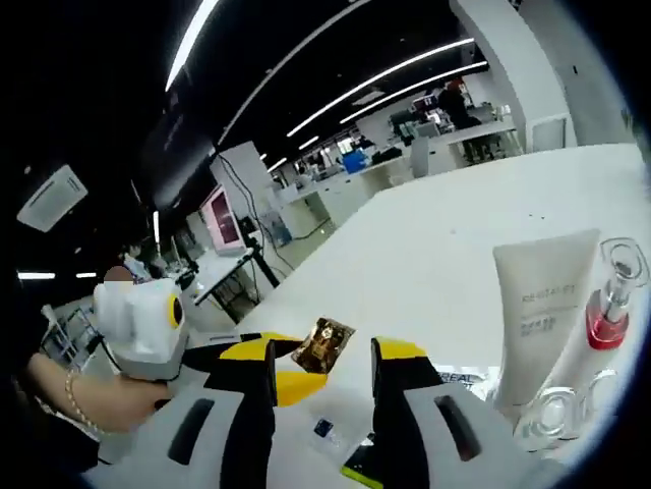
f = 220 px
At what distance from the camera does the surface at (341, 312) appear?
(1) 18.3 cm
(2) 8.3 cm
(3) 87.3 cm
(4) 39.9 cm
4
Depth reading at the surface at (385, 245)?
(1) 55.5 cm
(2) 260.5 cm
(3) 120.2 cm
1
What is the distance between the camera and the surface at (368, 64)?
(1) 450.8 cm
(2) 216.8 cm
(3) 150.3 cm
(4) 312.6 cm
4
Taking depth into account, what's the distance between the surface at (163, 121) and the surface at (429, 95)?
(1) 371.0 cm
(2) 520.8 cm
2
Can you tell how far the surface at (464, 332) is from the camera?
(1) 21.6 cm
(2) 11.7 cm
1
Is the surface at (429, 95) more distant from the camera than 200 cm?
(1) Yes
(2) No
1
